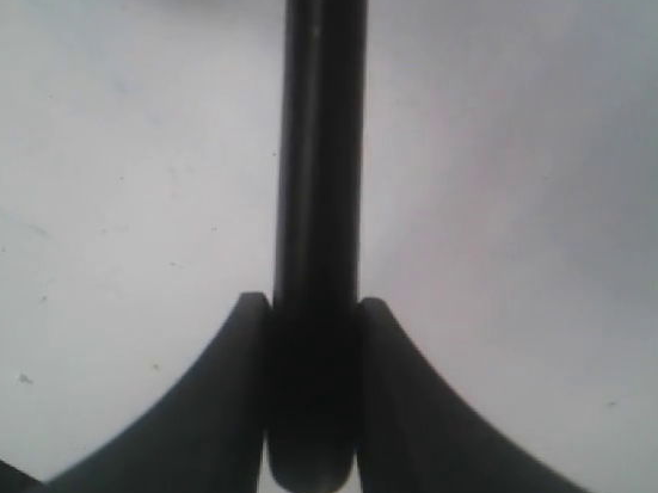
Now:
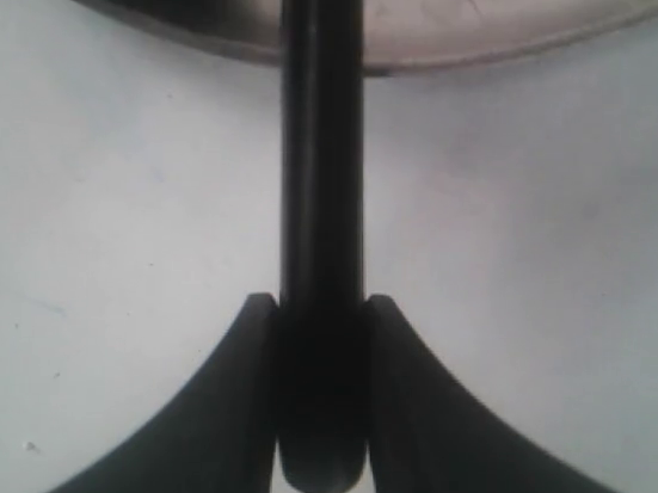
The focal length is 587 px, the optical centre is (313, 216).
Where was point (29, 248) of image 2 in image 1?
[8, 183]
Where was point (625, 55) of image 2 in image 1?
out of view
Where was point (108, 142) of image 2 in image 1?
[67, 71]
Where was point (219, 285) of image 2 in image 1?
[182, 202]
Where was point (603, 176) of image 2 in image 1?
[515, 52]
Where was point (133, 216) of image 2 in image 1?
[96, 141]
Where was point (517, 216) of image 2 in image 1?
[444, 101]
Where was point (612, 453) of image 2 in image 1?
[576, 337]
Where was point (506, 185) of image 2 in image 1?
[429, 72]
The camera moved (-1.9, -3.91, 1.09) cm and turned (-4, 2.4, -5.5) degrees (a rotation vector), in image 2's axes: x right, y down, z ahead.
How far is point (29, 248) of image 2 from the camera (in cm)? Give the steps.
Same point in image 1: (8, 183)
Lens distortion: small
Without the rotation = (8, 183) rotated by (4, -2.4, 5.5) degrees = (-20, 109)
Disparity in y = 109 - 248 = -139 px
Pixels from centre = 109 - 216 = -107 px
Depth = (focal length * move down - pixels from centre * move ahead) / disparity = (587 * (-3.91) - (-107) * 1.09) / (-139) = (-2295.17 - (-116.63)) / (-139) = -2178.54 / (-139) = 15.7 cm
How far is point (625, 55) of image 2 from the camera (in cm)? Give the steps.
Same point in image 1: out of view, so can't triangulate
Depth by eye ~ 13.1 cm
